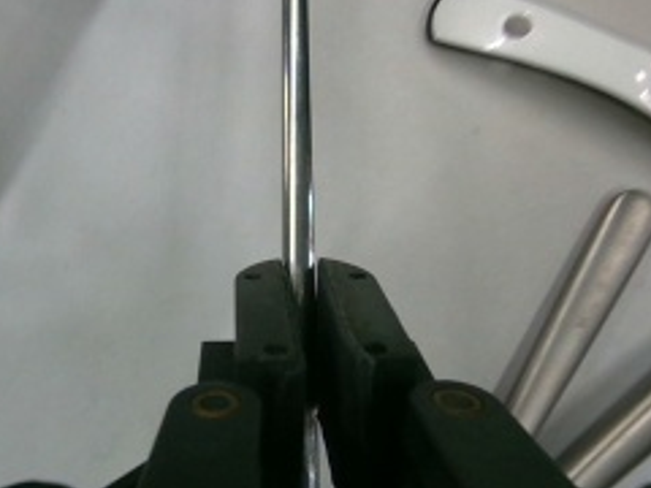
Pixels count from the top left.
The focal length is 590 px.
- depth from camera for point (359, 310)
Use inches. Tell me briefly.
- From where the picture was taken, point (359, 310) is about 3.3 in away.
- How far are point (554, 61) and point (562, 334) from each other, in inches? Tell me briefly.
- The segment joining point (554, 61) and point (562, 334) has a length of 2.6 in.
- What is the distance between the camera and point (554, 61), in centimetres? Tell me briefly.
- The range from the camera to point (554, 61) is 14.6 cm.
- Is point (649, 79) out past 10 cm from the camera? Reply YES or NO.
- YES
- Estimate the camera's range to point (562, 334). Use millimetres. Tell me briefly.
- Point (562, 334) lies at roughly 153 mm from the camera.
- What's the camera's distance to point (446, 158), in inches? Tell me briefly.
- Point (446, 158) is at a depth of 6.1 in.
